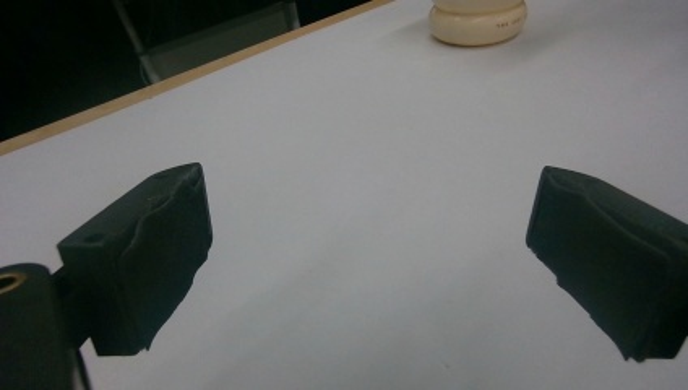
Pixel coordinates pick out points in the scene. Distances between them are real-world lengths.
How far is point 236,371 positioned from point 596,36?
448mm

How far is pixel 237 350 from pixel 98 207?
0.171 metres

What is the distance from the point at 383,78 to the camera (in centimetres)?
35.4

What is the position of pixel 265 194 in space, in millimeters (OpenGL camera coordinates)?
(-54, 1, -240)

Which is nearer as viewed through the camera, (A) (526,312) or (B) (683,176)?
(A) (526,312)

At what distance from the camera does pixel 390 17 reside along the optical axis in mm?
508

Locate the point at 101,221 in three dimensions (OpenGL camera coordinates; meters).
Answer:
(-0.046, -0.005, -0.066)

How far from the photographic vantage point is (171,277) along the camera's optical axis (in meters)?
0.075

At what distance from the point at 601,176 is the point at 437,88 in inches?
6.20

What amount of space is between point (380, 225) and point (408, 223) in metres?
0.016

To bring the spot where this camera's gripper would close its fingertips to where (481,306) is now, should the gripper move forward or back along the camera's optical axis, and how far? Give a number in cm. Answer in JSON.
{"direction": "forward", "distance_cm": 4.9}

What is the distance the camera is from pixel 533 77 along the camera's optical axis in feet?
1.041

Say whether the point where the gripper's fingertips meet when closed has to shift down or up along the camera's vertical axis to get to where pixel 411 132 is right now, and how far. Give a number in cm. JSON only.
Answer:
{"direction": "up", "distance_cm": 5.1}

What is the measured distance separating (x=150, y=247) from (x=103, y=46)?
183.6 cm

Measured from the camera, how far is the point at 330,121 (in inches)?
11.93

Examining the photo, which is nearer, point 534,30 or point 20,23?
point 534,30

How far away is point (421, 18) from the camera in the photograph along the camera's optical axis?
0.486 metres

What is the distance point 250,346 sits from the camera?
0.160 meters

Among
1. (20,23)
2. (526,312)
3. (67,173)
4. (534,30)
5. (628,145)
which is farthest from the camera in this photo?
(20,23)

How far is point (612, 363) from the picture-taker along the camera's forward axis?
136 mm

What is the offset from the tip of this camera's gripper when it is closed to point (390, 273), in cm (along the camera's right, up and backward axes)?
(1.4, -3.8, -6.8)

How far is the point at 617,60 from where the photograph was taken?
320 millimetres

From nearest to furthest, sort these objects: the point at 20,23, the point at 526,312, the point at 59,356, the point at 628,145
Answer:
the point at 59,356, the point at 526,312, the point at 628,145, the point at 20,23

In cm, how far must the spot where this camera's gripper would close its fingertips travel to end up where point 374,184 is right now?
12.3

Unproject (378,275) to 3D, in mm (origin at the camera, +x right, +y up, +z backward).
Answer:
(18, -41, -180)

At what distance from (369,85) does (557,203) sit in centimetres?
29.2

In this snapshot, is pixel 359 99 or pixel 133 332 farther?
pixel 359 99
